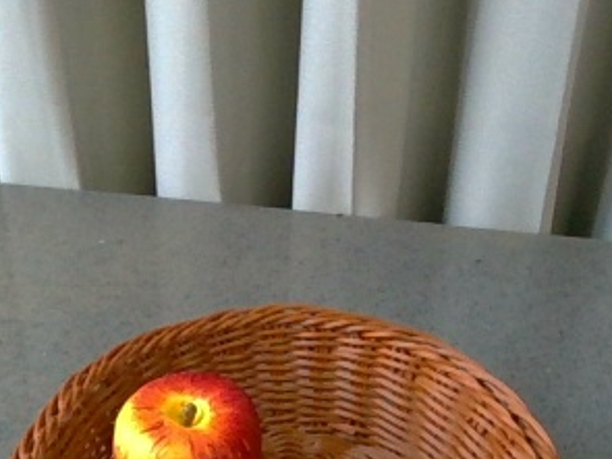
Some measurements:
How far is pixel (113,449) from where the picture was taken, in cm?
Approx. 36 centimeters

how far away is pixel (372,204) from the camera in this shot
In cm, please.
Approx. 71 centimeters

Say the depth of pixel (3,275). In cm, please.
Approx. 61 centimeters

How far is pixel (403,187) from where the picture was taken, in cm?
Approx. 71 centimeters

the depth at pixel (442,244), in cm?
Approx. 68 centimeters

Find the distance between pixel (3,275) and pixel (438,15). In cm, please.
Approx. 38 centimeters

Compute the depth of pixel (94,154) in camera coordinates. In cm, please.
Approx. 74 centimeters

